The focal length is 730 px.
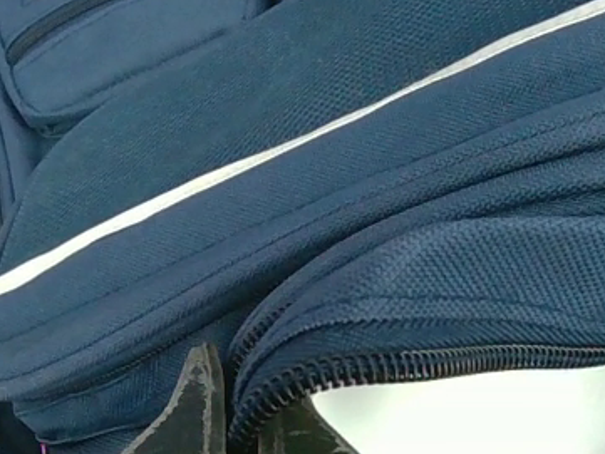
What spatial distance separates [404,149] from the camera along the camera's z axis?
0.159 metres

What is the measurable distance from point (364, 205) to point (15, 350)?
92 millimetres

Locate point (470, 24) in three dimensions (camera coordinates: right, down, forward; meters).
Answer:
(0.039, -0.047, 0.176)

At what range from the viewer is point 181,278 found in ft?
0.543

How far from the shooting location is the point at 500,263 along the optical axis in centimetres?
12.8

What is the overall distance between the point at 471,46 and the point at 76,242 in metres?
0.107

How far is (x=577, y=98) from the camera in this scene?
0.152 metres

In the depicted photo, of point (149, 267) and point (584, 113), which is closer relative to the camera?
point (584, 113)

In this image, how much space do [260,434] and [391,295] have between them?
3.8 centimetres

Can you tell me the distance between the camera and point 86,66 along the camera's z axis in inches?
12.35

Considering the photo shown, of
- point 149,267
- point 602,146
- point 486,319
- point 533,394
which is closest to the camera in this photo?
point 486,319

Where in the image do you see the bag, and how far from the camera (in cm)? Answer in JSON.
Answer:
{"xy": [475, 156], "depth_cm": 14.8}

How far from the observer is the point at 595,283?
0.413ft

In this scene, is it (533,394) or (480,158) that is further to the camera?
(533,394)

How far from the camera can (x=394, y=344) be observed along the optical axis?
0.120 meters

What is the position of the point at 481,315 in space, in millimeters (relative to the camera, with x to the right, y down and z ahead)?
(30, 15, 123)

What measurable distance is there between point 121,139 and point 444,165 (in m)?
0.095

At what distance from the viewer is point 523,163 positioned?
14.6cm
